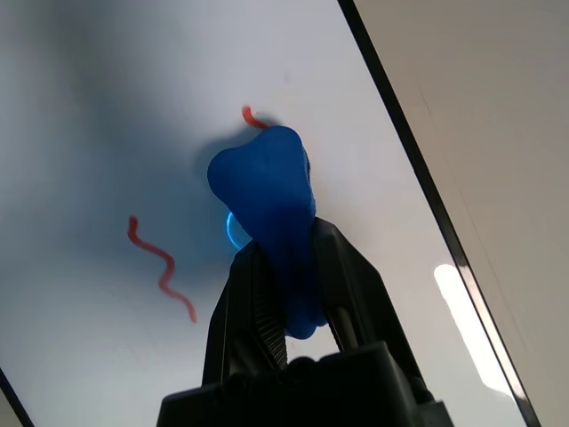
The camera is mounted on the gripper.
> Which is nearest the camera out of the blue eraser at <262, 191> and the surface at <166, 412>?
the surface at <166, 412>
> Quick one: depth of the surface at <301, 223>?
12.2 cm
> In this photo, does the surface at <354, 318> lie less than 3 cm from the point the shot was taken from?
nope
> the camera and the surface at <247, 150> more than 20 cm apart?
nope
